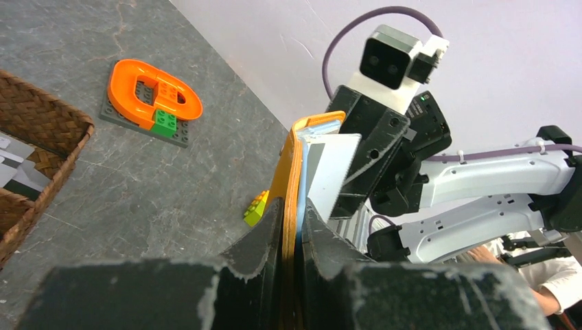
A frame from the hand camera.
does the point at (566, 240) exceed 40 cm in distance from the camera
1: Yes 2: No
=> 1: Yes
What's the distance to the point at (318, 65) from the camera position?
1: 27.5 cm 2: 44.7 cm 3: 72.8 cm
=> 3: 72.8 cm
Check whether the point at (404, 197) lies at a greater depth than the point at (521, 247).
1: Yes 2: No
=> 2: No
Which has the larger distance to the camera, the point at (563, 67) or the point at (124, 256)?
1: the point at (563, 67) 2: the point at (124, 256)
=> 1: the point at (563, 67)
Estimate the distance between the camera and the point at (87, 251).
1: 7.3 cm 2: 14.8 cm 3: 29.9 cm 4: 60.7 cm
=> 3: 29.9 cm
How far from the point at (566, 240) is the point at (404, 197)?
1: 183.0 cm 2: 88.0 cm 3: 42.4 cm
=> 2: 88.0 cm
